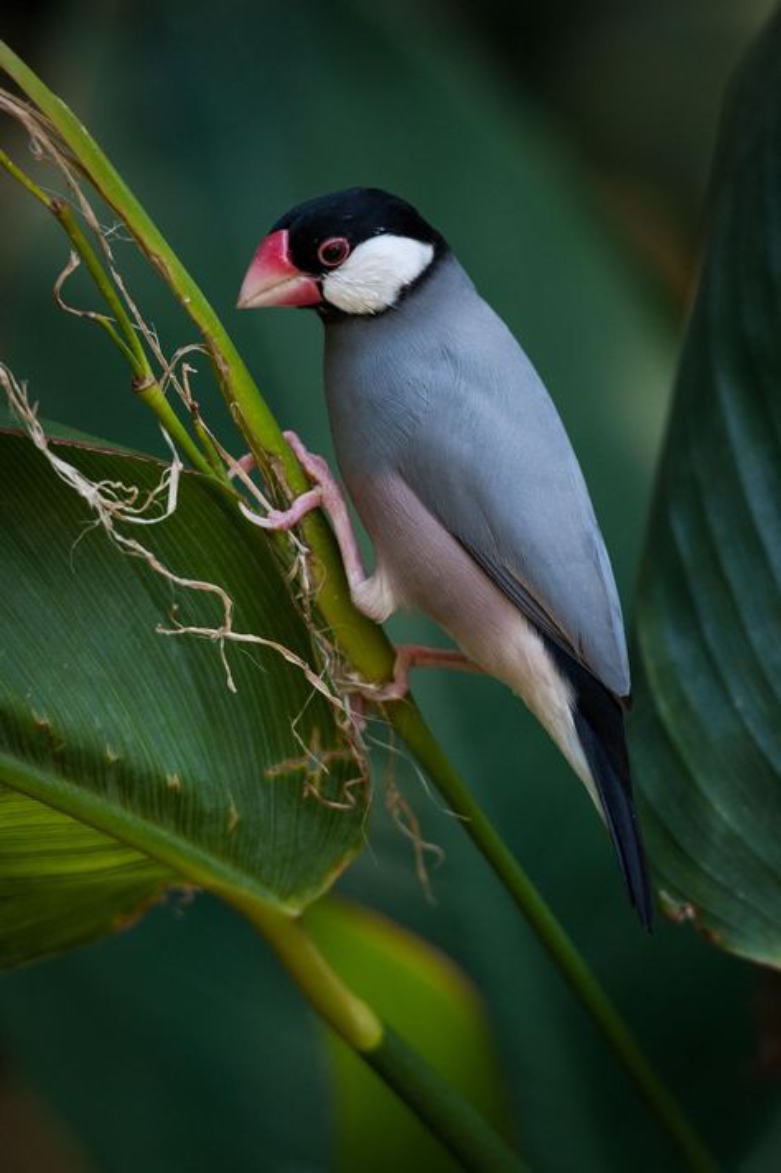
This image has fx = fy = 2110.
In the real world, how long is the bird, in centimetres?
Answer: 14.0 cm.
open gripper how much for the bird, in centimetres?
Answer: 5.5 cm or so.
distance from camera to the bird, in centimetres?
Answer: That's 36.9 cm.
